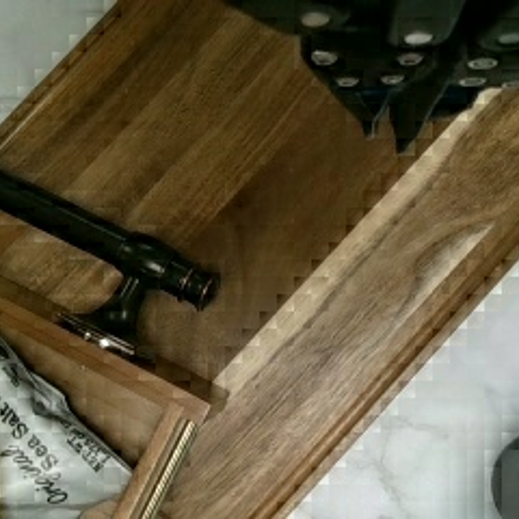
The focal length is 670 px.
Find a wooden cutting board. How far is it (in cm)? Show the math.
Pixel: (182, 128)
Edges: (82, 41), (427, 355)
Size in pixels = sqrt((427 - 82)^2 + (355 - 41)^2) = 466 px
True size: about 31.1 cm
Depth = focal length * true size / size in pixels = 670 * 31.1 / 466 = 44.7 cm
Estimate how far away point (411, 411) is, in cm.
42.3
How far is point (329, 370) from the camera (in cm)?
41.8
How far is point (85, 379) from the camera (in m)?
0.412
